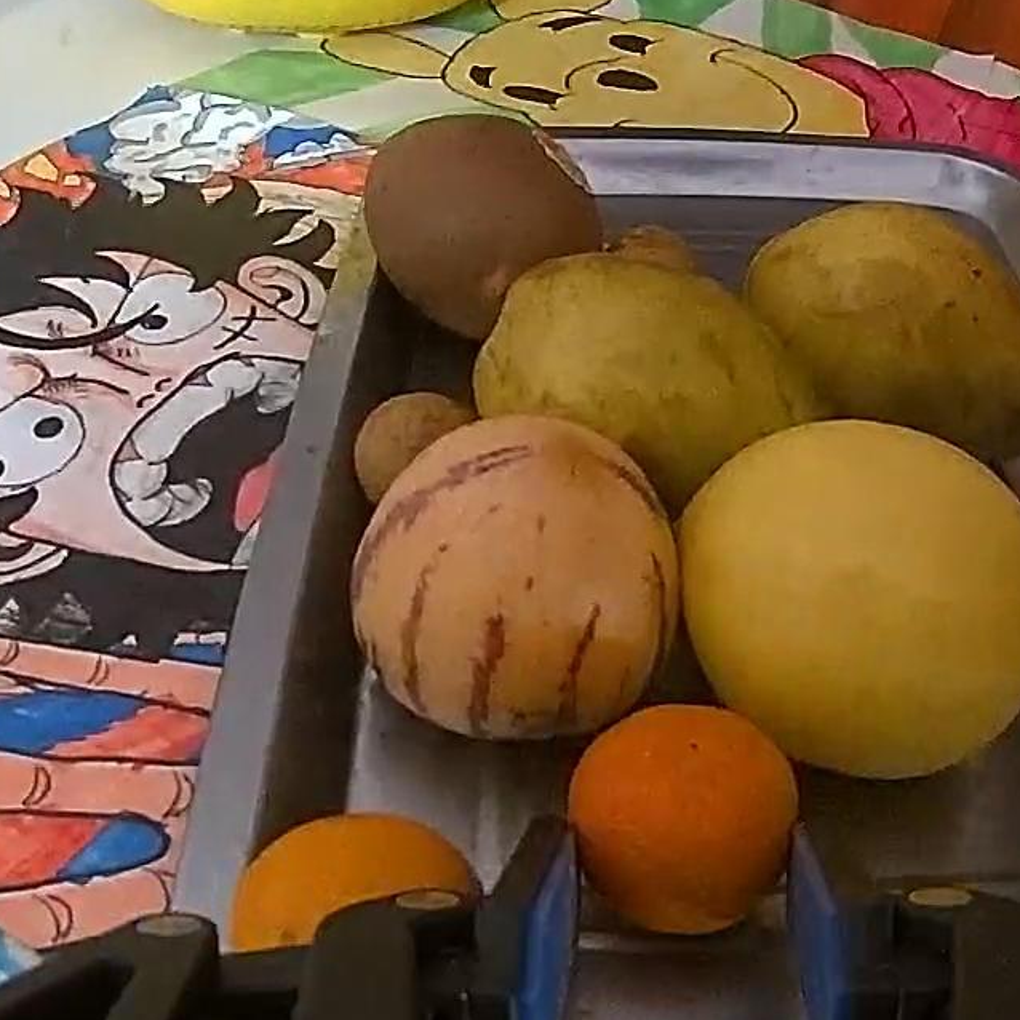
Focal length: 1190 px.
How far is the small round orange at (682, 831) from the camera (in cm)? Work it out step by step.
True size ≈ 3.1 cm
Edges: (682, 704), (682, 936)
Size in the image = 936 − 704 = 232 px
Distance from the camera = focal length × true size ÷ size in the image = 1190 × 3.1 ÷ 232 = 15.9 cm
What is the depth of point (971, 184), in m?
0.354
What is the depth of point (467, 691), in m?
0.177
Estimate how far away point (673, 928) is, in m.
0.155
